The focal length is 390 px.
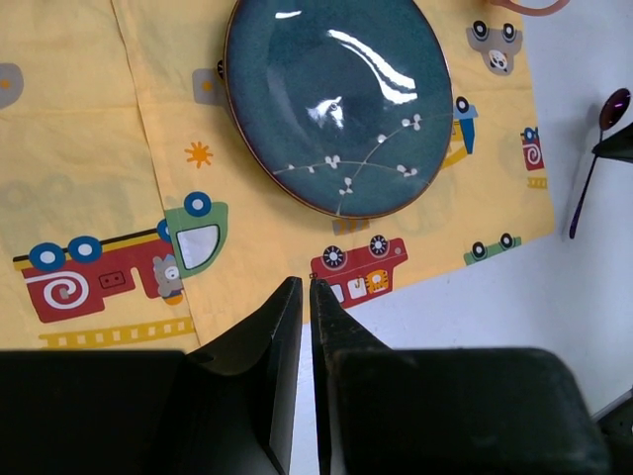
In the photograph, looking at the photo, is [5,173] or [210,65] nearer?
[5,173]

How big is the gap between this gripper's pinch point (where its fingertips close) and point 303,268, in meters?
0.17

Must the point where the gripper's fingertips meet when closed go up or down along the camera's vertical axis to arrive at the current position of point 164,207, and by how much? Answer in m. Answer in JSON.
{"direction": "up", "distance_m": 0.041}

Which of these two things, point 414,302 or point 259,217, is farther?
point 414,302

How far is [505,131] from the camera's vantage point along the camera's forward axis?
0.43m

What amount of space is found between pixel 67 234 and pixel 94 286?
38 millimetres

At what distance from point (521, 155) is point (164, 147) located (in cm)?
38.8

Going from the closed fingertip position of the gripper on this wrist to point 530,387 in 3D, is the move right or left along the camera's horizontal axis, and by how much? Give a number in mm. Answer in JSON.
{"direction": "right", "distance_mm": 23}

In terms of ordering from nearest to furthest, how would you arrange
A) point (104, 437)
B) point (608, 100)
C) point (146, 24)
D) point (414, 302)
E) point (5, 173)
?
point (104, 437)
point (5, 173)
point (146, 24)
point (414, 302)
point (608, 100)

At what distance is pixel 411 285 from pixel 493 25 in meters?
0.31

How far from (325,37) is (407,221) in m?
0.18

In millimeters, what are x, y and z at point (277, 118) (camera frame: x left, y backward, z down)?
(32, -299, -97)

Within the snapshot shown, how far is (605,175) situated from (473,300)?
0.30m

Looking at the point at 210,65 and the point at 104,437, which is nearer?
the point at 104,437

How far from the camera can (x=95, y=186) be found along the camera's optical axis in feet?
0.83

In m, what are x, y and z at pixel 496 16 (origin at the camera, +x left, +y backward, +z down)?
(-0.198, -0.429, -0.254)

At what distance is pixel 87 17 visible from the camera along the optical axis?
0.826 feet

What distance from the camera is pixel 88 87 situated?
0.827ft

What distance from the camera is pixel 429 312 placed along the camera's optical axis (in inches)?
15.17

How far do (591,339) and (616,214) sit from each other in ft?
0.59

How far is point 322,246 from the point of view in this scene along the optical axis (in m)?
0.33

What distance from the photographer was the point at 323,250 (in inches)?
13.02

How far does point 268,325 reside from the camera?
95 mm

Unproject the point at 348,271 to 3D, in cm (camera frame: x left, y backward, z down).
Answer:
(-2.6, -34.2, 2.5)

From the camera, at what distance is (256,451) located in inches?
2.82

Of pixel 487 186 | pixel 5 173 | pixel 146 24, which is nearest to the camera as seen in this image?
pixel 5 173

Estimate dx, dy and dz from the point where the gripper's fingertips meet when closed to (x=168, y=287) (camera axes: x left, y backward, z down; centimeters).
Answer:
(10.1, -12.5, 1.5)
